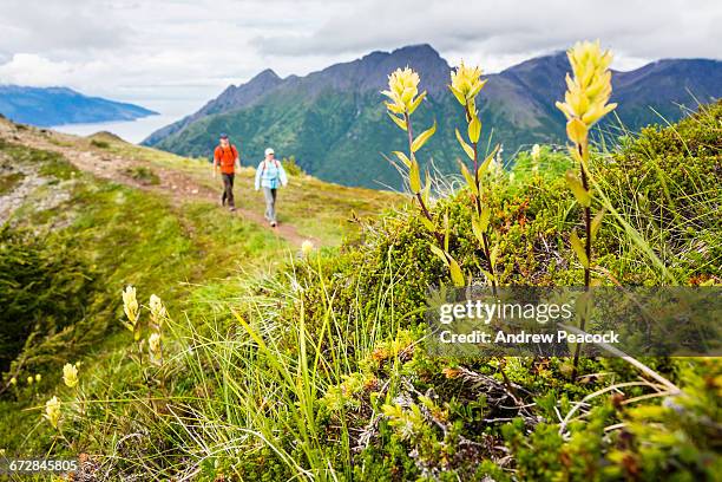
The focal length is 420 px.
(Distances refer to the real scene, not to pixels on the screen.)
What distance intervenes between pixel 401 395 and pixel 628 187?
2.73 m

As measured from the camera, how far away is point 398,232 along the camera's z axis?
4.08 metres

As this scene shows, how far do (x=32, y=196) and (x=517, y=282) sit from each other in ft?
82.9

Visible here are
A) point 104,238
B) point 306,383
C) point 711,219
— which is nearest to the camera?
point 306,383

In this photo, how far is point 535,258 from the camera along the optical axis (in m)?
3.35

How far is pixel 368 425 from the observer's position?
7.77 ft

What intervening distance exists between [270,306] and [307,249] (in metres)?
1.14

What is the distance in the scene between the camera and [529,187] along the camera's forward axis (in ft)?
13.8

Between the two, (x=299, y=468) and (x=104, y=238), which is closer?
(x=299, y=468)

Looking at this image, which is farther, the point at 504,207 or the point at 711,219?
the point at 504,207

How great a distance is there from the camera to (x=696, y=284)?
2.24 m

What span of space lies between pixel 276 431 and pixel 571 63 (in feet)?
8.73

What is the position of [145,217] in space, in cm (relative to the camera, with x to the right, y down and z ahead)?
(-887, -95, 1750)

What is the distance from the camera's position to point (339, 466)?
235 centimetres

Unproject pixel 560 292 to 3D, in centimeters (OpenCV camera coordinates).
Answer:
(122, 31, 258)

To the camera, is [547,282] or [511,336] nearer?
[511,336]

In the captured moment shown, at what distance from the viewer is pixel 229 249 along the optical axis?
44.4 feet

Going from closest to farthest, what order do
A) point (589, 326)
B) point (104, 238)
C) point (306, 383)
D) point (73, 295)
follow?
point (589, 326)
point (306, 383)
point (73, 295)
point (104, 238)

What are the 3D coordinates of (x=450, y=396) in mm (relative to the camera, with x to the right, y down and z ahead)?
(480, 836, 2289)

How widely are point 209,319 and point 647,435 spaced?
6.43 m

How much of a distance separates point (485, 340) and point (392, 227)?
6.94ft

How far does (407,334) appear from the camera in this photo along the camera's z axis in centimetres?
277

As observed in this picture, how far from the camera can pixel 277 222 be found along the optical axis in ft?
54.7
